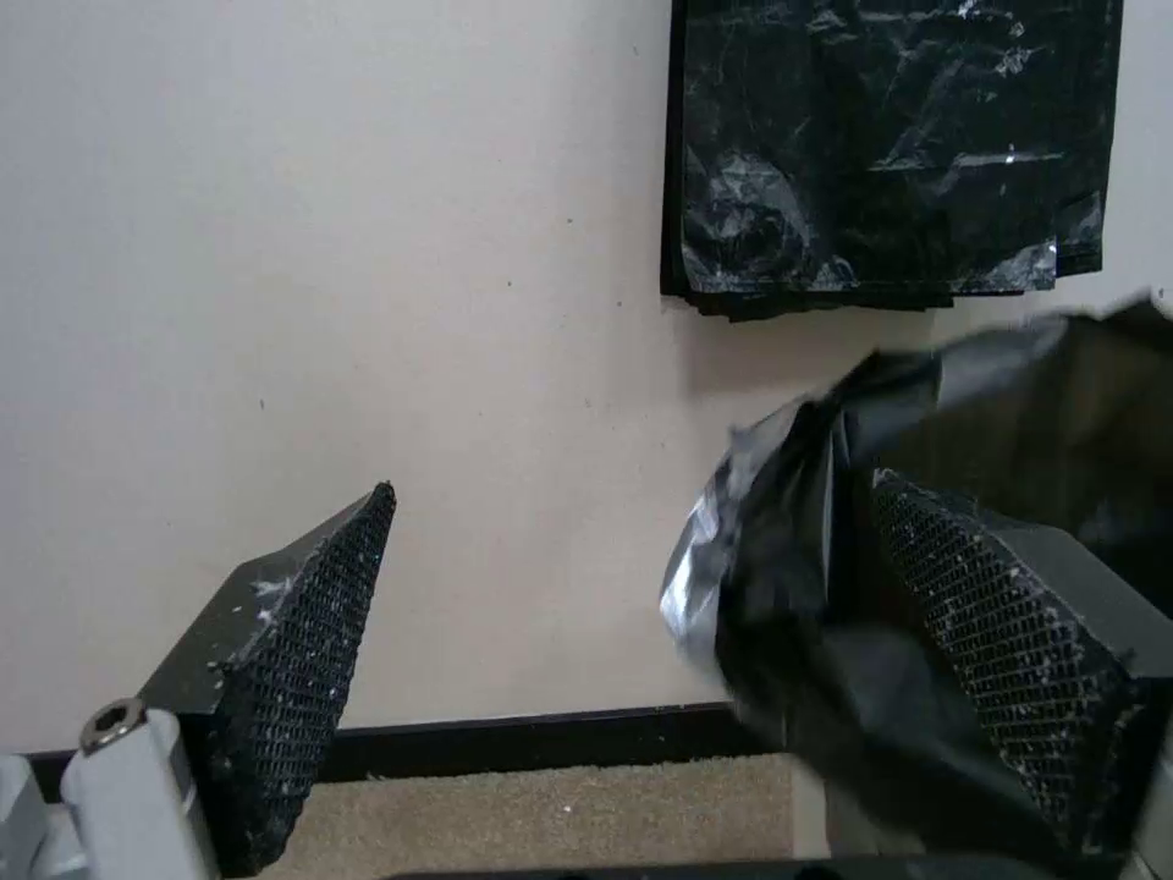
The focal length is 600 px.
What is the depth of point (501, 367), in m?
0.591
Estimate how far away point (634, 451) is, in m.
0.610
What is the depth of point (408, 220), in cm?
55.9
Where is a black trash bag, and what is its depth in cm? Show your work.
Pixel: (890, 154)
Endpoints: (667, 159), (1108, 159)
Size in the image = 1108 − 667 = 441 px
Actual size ≈ 34.7 cm
Distance from the camera = focal length × actual size ÷ size in the image = 600 × 34.7 ÷ 441 = 47.2 cm
